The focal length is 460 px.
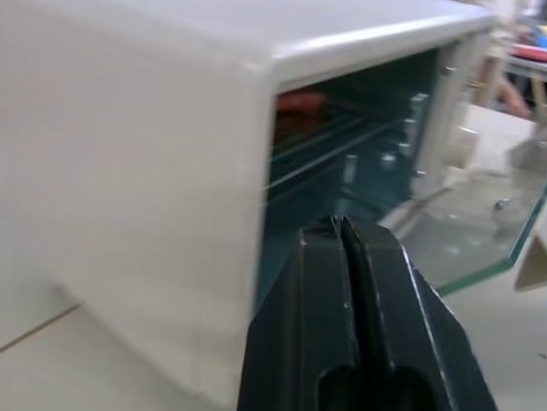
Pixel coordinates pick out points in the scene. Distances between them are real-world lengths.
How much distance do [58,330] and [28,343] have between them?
1.6 centimetres

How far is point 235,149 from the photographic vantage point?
14.3 centimetres

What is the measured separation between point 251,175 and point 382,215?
0.720 feet

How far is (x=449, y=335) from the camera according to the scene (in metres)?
0.06

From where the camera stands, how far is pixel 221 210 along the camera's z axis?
0.16 meters

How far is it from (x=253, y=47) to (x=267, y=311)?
0.09m

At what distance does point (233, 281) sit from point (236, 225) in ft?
0.06

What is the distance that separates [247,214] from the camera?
0.499ft

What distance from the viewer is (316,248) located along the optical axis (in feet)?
0.24

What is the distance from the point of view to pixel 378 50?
0.561ft

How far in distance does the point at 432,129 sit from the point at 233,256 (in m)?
0.22

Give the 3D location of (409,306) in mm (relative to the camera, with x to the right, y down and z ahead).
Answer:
(20, 15, 64)

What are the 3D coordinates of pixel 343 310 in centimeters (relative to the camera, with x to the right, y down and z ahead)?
(1.0, 1.5, 6.4)

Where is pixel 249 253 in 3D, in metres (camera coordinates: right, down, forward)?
(-0.008, 0.016, 0.153)

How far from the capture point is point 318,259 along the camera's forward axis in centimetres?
7.2

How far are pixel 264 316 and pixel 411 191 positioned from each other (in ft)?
1.02

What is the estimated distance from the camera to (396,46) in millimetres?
186

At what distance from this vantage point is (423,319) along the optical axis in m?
0.06
